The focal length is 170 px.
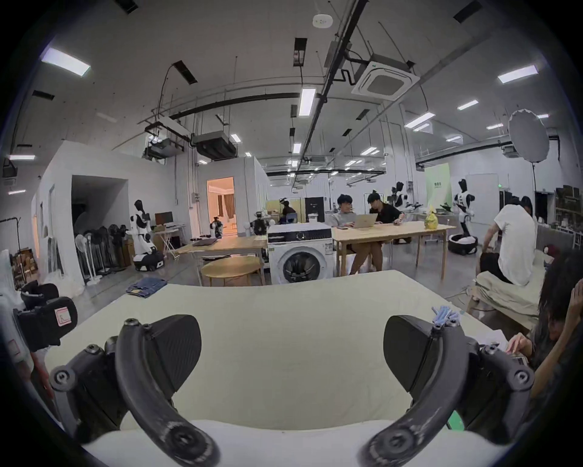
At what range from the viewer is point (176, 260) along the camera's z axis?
372.7cm

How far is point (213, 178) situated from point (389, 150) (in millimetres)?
6832

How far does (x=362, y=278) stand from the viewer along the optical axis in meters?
1.054

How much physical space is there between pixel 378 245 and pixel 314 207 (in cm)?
610.9

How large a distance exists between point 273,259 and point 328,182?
705.9 centimetres

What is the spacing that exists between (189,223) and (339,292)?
5.959m

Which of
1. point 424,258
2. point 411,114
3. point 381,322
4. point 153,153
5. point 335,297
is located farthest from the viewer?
point 411,114

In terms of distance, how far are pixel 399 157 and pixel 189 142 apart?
7.479 meters

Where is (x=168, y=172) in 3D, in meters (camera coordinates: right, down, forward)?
(-4.449, -2.188, 4.939)

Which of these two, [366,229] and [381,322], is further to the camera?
[366,229]

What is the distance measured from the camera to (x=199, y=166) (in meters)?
5.754

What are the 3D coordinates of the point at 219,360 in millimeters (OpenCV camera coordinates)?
(-245, 432, 455)

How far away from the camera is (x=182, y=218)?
5.334 metres

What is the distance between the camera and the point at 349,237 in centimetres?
156.0

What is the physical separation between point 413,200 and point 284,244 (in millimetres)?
6146

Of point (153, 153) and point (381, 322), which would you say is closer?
point (381, 322)

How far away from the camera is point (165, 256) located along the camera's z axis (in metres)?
3.827

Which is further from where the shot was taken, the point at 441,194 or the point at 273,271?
the point at 441,194

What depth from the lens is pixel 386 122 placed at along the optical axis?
512.5 centimetres

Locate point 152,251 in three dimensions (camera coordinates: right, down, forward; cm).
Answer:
(-299.0, 39.1, 292.0)

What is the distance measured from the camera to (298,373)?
411 millimetres

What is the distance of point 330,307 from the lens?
2.534 feet

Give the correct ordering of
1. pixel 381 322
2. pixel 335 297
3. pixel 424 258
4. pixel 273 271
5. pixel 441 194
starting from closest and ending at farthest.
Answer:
pixel 381 322 < pixel 335 297 < pixel 273 271 < pixel 424 258 < pixel 441 194
